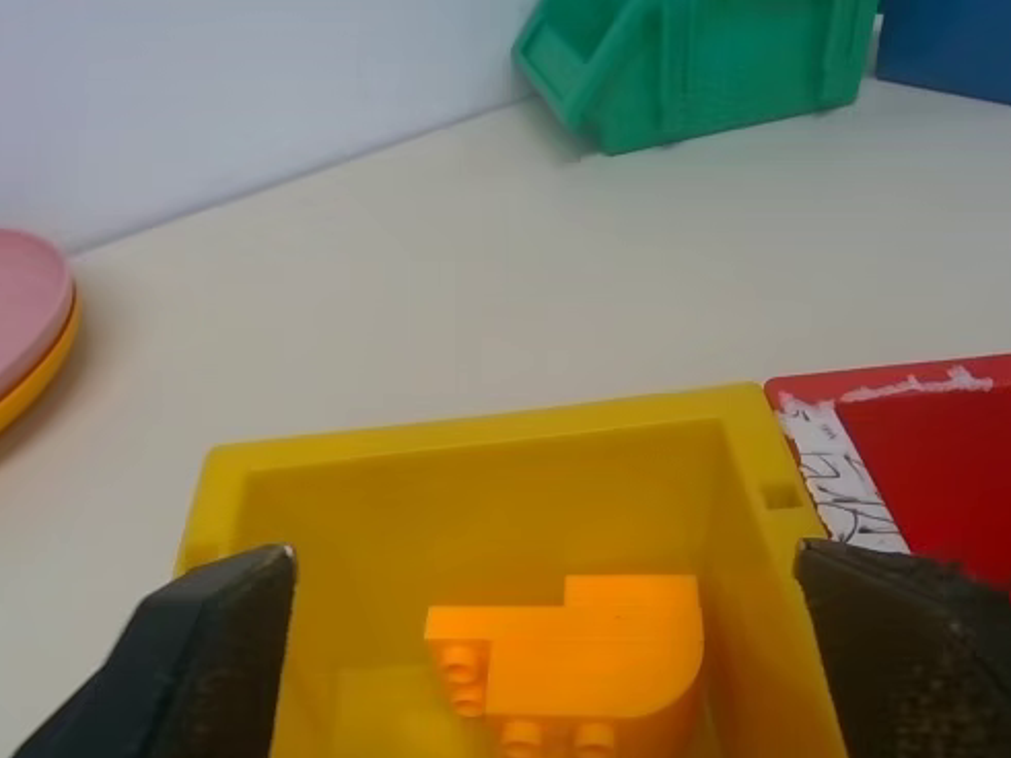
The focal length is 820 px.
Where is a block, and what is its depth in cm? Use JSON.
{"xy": [577, 670], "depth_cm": 18.8}
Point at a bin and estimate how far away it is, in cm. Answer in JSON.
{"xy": [460, 462], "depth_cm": 19.0}
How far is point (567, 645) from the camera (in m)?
0.19
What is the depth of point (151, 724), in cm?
6.3
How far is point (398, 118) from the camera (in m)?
0.55
